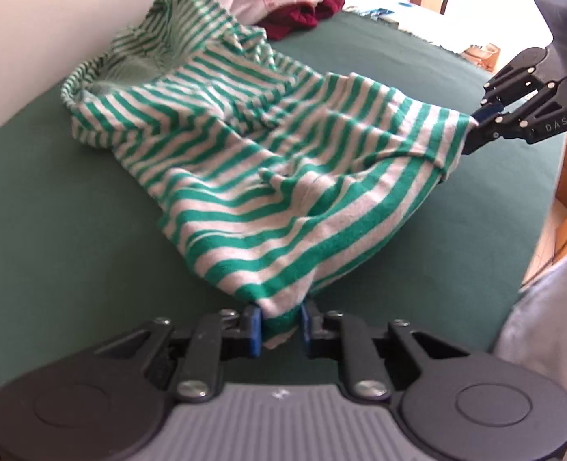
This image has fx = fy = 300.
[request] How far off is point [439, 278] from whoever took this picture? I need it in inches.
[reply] It's roughly 8.0 in from the lens.
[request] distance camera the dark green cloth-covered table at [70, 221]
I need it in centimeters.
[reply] About 24.2 cm from the camera.
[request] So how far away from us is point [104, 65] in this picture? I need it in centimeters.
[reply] That's 40.5 cm.
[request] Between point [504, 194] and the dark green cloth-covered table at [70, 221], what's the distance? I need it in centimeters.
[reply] The distance is about 43.0 cm.
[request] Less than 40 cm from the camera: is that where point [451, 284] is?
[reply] Yes
